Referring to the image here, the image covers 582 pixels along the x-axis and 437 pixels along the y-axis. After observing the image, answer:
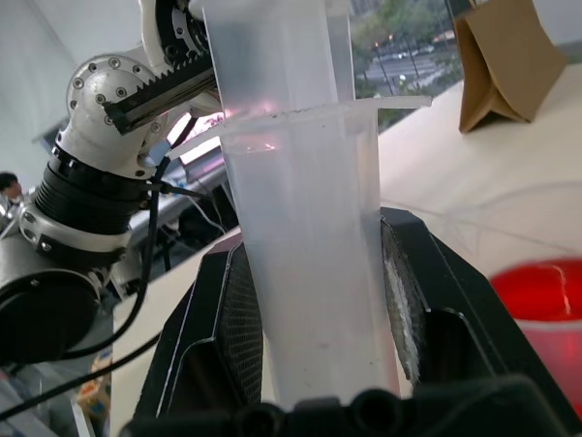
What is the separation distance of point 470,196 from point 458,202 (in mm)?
16

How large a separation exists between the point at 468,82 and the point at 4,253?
0.591 m

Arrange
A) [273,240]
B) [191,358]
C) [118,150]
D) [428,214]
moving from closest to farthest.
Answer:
[191,358] → [273,240] → [118,150] → [428,214]

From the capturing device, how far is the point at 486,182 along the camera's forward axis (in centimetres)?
44.9

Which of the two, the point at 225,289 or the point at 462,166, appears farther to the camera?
the point at 462,166

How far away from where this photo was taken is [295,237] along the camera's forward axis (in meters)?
0.082

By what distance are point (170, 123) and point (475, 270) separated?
7.69 inches

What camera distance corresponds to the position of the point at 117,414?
32.3cm

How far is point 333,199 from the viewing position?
0.260 ft

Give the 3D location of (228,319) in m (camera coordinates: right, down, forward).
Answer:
(-0.011, 0.018, 0.068)

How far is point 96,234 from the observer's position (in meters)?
0.237

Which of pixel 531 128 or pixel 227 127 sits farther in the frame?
pixel 531 128

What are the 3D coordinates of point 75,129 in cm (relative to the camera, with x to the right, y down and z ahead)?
(-11.9, -4.9, 20.6)

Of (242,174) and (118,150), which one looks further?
(118,150)

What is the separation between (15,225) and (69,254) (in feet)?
0.131

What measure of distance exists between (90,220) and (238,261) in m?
0.183

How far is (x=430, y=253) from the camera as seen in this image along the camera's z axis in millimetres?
72

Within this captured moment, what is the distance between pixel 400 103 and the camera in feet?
0.257

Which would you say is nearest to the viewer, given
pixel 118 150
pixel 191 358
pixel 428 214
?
pixel 191 358

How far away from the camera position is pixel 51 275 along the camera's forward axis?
22.4 centimetres

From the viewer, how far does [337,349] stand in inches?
3.55

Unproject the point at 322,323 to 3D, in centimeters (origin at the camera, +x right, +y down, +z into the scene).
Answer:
(0.7, 2.4, 8.8)

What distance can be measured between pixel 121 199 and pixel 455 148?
0.481 m
